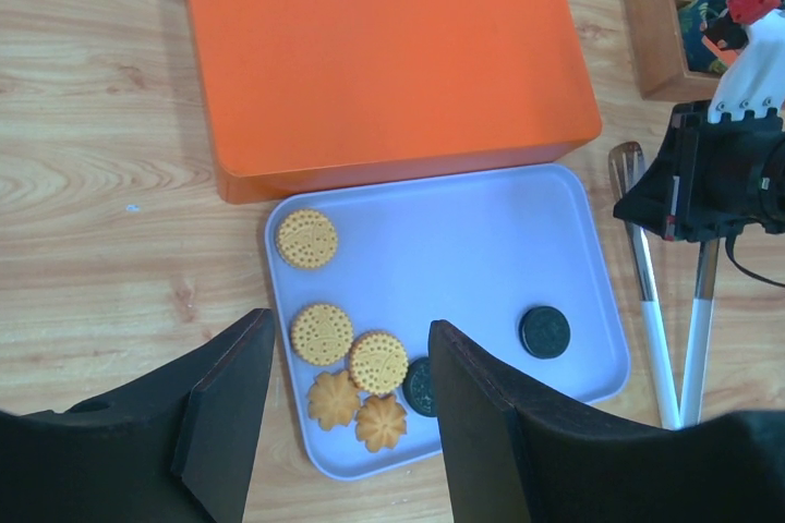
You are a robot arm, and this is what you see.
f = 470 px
Query: camera to the orange box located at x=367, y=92 distance pls
Use metres. Return JSON.
Result: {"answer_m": 0.340}
Query: camera to the tray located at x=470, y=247 distance pls
Use metres. Return JSON.
Result: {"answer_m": 0.417}
Query: Hey, is the hand aimed at the orange box to within about 0.02 metres? Return JSON.
Result: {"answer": false}
Query: Relative to my gripper, is the tray on the left or the right? Return JSON.
Result: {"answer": "right"}
